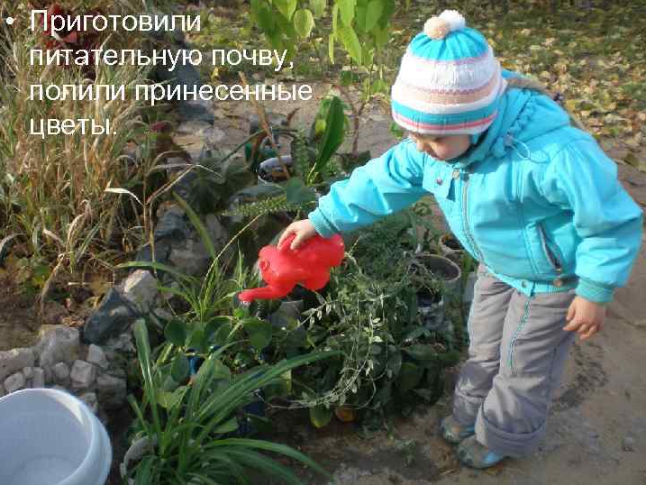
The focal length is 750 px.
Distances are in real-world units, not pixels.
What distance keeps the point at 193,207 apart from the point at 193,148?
0.84 metres

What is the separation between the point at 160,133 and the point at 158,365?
132cm

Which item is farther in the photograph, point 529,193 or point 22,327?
point 22,327

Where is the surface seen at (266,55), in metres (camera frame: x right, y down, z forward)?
(-0.43, -1.40, 5.64)

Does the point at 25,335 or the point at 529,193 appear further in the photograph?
the point at 25,335

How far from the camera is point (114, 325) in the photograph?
91.8 inches

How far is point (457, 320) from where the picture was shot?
276 centimetres

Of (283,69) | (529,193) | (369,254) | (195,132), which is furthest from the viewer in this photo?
(283,69)

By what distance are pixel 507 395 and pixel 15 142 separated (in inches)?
75.9

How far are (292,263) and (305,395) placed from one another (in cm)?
45

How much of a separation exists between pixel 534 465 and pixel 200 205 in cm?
146

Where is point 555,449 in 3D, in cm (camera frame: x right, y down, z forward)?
(74, 66, 239)

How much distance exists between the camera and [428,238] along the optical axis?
3016mm

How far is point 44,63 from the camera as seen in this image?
3.43 meters

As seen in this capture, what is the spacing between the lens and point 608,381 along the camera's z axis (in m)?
2.65

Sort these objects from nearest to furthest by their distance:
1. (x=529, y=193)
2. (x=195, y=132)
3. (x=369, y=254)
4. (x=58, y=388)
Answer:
1. (x=529, y=193)
2. (x=58, y=388)
3. (x=369, y=254)
4. (x=195, y=132)

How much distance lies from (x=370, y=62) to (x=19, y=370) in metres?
1.60

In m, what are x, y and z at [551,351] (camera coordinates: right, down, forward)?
(0.62, 0.29, 2.03)

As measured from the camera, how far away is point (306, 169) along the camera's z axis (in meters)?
2.81

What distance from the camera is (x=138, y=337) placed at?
2.11 metres

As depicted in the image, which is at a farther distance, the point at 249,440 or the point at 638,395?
the point at 638,395

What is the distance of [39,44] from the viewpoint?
3509mm

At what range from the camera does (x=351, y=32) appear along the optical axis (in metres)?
2.45
